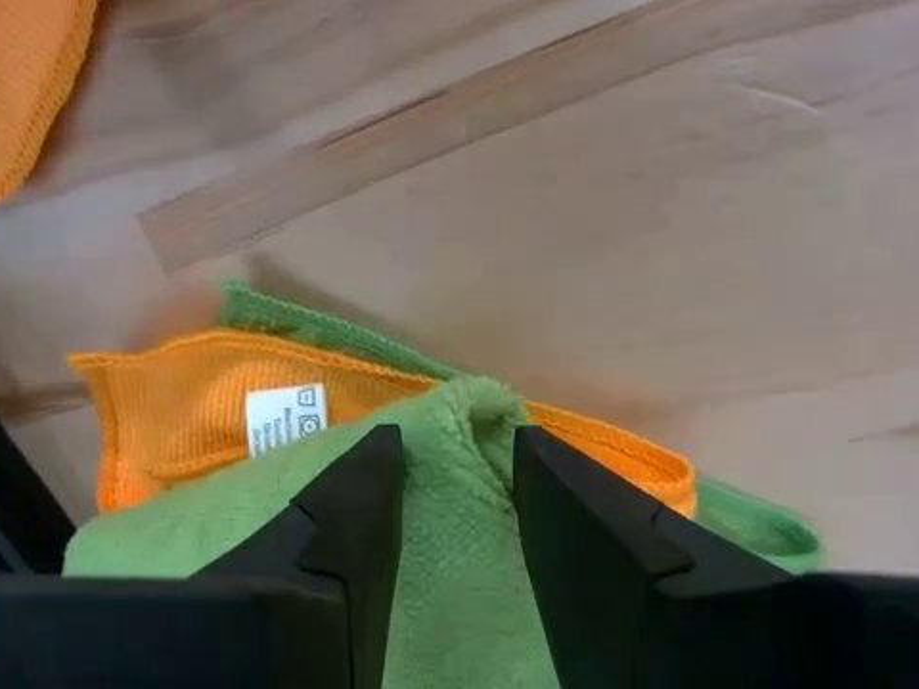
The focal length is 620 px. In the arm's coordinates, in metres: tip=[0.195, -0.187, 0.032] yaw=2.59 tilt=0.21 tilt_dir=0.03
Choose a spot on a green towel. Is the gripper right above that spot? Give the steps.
Green towel: pixel (458, 502)
Going straight down, the gripper lands at: (465, 458)
Error right in the picture ≈ 0.000 m
Error up in the picture ≈ -0.004 m
Picture right, in the arm's axes = (cos(yaw), sin(yaw)) = (cos(2.59), sin(2.59)) = (-0.852, 0.524)
Picture up, in the arm's axes = (-sin(yaw), cos(yaw)) = (-0.524, -0.852)
Move = error right × picture right + error up × picture up = 0.000 × (-0.852, 0.524) + (-0.004) × (-0.524, -0.852) = (0.002, 0.003) m
New position = tip + move = (0.195, -0.187) + (0.002, 0.003) = (0.197, -0.184) m
Length of the move = √(0.002² + 0.003²) = 0.004 m
Lined up (within 0.02 m)? 0.004 < 0.02, so yes
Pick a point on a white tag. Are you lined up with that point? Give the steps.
White tag: pixel (288, 416)
Going straight down, the gripper lands at: (465, 458)
Error right in the picture ≈ -0.047 m
Error up in the picture ≈ -0.017 m, ignoring height (the point only appears above the landing spot because of the viewpoint)
Picture right, in the arm's axes = (cos(yaw), sin(yaw)) = (cos(2.59), sin(2.59)) = (-0.852, 0.524)
Picture up, in the arm's axes = (-sin(yaw), cos(yaw)) = (-0.524, -0.852)
Move = error right × picture right + error up × picture up = -0.047 × (-0.852, 0.524) + (-0.017) × (-0.524, -0.852) = (0.049, -0.010) m
New position = tip + move = (0.195, -0.187) + (0.049, -0.010) = (0.244, -0.197) m
Length of the move = √(0.049² + (-0.010)²) = 0.050 m
Lined up (within 0.02 m)? 0.050 ≥ 0.02, so no
